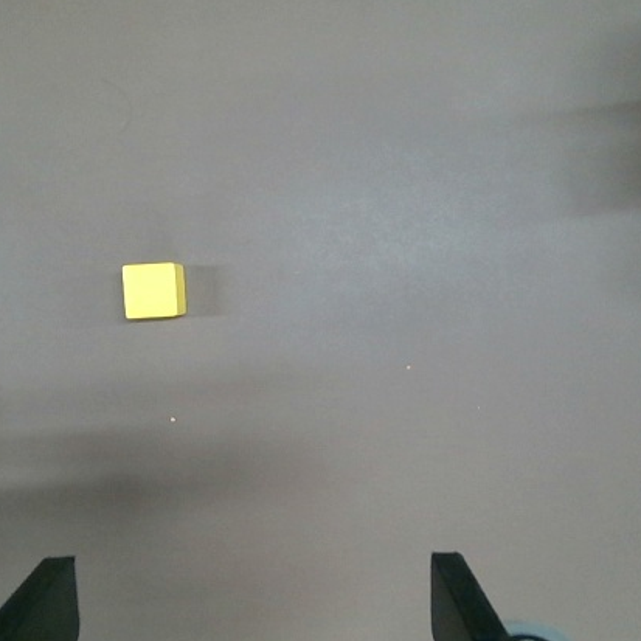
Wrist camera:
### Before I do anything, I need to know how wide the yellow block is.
About 55 millimeters

